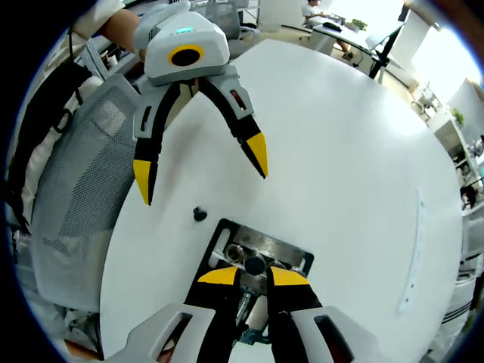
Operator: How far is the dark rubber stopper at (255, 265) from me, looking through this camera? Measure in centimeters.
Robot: Around 12.7 cm.
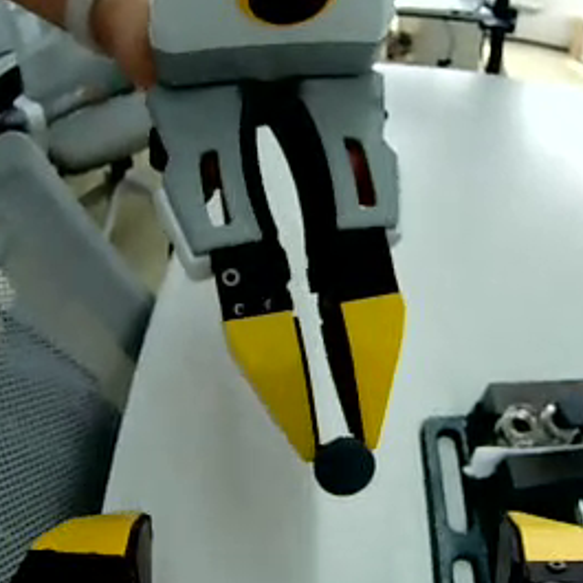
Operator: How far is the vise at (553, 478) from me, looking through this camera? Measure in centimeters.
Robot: Around 18.5 cm.
